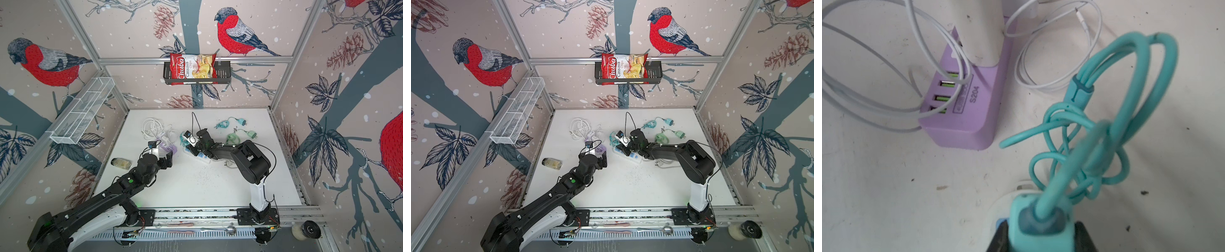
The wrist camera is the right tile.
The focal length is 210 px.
In camera coordinates, the surface at (1104,4) has a depth of 25 centimeters.
Relative to the camera, the surface at (1194,214) sits at a depth of 15 centimeters.
The distance between the lens and the surface at (1214,75) is 20 centimeters.
